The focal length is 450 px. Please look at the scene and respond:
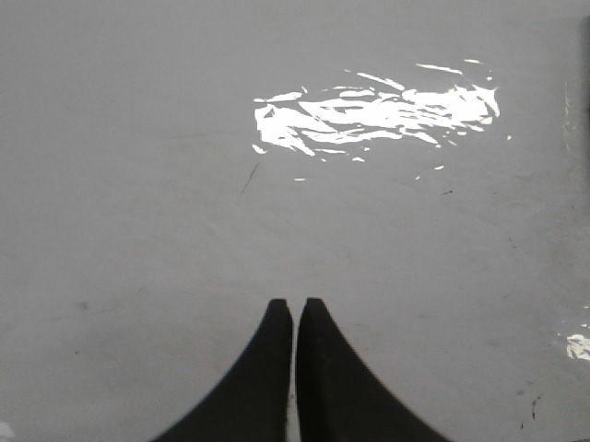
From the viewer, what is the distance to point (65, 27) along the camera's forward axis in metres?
0.216

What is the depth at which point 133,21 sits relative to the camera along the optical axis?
220 millimetres

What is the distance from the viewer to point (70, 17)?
0.713 ft

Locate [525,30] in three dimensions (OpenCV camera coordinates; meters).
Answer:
(0.123, -0.092, 0.246)

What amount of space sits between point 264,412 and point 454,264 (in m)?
0.147

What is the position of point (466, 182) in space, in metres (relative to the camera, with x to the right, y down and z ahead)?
(0.079, -0.009, 0.212)

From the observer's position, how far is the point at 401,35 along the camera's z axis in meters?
0.237

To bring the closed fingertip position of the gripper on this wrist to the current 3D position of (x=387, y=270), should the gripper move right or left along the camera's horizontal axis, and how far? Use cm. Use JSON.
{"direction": "right", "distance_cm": 3.9}

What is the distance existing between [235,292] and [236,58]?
0.373 ft

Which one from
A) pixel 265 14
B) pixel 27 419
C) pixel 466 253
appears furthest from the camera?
pixel 265 14

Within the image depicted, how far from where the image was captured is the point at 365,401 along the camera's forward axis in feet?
0.235

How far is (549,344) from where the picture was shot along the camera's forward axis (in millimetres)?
185

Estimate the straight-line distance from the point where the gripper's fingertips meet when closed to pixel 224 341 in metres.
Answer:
0.070

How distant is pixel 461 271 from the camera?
194mm

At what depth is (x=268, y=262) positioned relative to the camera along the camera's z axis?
190 mm

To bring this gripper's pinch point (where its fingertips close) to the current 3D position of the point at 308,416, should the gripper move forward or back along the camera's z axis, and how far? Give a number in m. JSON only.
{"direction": "back", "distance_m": 0.031}

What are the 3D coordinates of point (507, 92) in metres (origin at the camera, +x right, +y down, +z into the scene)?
(0.107, -0.056, 0.232)

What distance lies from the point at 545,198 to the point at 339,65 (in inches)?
4.54

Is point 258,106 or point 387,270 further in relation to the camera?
point 258,106

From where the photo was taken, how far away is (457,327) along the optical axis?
0.609ft

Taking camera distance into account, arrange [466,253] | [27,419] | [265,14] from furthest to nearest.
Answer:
1. [265,14]
2. [466,253]
3. [27,419]

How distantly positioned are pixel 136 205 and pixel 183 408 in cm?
8.3

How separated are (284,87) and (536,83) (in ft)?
0.425

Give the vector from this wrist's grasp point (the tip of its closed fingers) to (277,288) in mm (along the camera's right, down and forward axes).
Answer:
(-7, 2, 70)

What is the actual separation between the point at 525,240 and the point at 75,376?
191mm

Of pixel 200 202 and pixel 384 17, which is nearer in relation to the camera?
pixel 200 202

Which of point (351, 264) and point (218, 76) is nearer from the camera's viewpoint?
point (351, 264)
